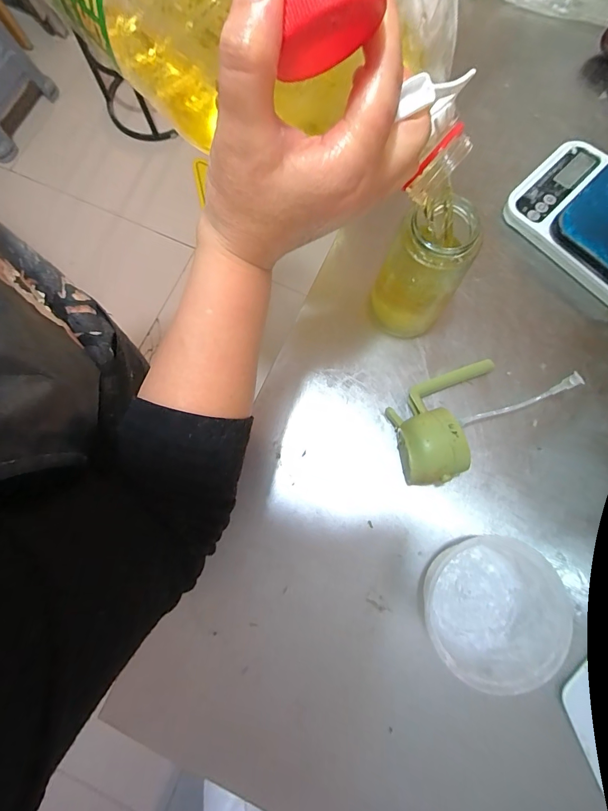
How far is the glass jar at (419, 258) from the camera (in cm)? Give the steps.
Edges: (462, 198), (388, 334)
Real span ≈ 14.1 cm
Apparent span = √((462 - 388)² + (334 - 198)²) = 155 px
Focal length ≈ 380 px
Depth = focal length × real span / apparent span = 380 × 14.1 / 155 = 34.6 cm
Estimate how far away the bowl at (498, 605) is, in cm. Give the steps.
Edges: (498, 536), (498, 696)
Real span ≈ 14.0 cm
Apparent span = 696 - 536 = 160 px
Depth = focal length × real span / apparent span = 380 × 14.0 / 160 = 33.2 cm
